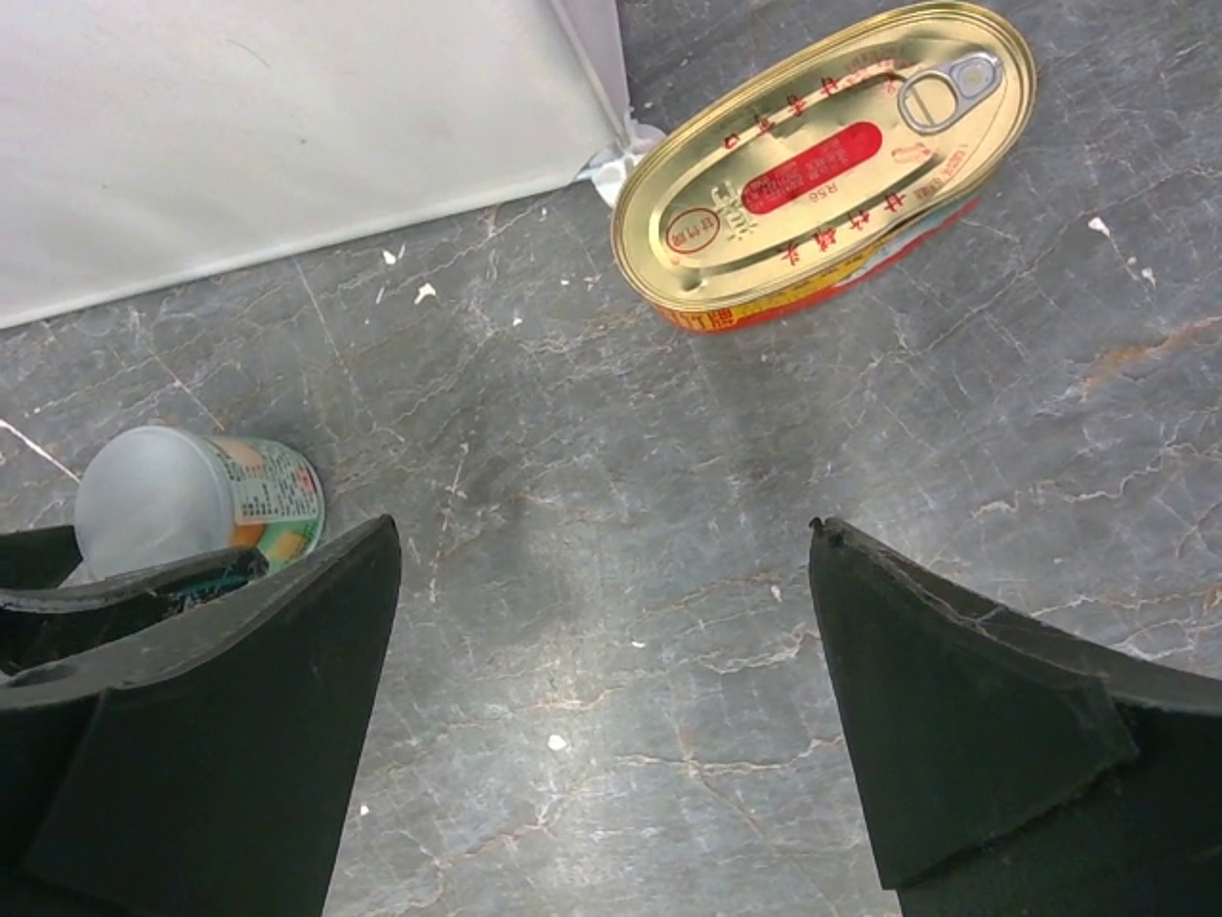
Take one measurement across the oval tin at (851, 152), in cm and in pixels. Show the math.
Physical span: about 14.8 cm
Endpoints: (626, 278), (1030, 53)
Span in pixels = sqrt((1030 - 626)^2 + (278 - 53)^2) = 462 px
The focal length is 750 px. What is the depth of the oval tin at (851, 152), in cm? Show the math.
Distance from the camera = focal length * physical span / span in pixels = 750 * 14.8 / 462 = 24.0 cm
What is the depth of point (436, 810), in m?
0.32
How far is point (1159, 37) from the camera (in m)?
0.27
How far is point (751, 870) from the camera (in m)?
0.29
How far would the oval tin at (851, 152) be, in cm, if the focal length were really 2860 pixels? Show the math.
Distance from the camera = focal length * physical span / span in pixels = 2860 * 14.8 / 462 = 91.6 cm
